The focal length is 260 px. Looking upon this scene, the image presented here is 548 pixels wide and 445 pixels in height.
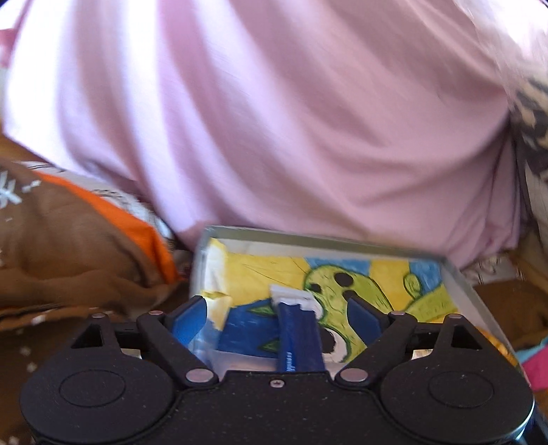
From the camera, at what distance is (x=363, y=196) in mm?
288

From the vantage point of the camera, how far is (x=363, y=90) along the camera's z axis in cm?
26.8

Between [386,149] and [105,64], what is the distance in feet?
1.054

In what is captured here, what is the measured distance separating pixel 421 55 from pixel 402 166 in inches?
6.79

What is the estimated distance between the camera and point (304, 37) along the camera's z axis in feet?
0.762

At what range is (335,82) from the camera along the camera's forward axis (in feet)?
0.838

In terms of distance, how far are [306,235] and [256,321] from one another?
0.113 meters

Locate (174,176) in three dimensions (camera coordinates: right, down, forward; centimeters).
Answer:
(-9.6, -4.5, 23.8)

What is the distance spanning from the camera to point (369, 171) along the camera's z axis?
286 millimetres

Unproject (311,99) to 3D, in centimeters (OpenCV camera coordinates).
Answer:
(4.0, -13.3, 25.9)

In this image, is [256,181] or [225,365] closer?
[225,365]

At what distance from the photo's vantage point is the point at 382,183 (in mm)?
291

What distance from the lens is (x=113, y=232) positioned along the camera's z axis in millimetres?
162

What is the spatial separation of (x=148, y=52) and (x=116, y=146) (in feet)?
0.318

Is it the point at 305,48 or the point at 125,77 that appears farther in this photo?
the point at 305,48

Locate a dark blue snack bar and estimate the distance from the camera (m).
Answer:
(299, 342), 0.182 m

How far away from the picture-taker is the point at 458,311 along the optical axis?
28.7 cm

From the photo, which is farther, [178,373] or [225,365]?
[225,365]

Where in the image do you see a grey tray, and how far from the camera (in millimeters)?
[310, 240], 292 millimeters
